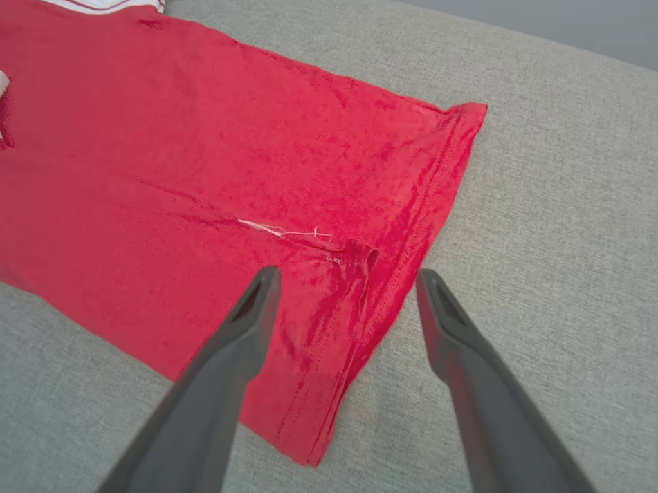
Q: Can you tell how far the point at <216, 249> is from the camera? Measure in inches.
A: 8.2 in.
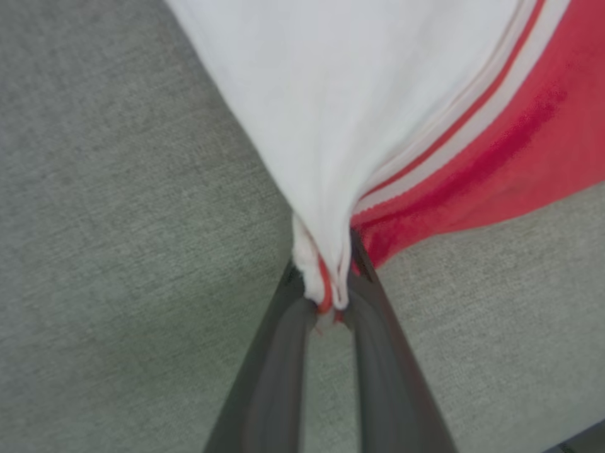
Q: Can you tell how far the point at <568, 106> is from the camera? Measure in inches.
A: 3.5 in.
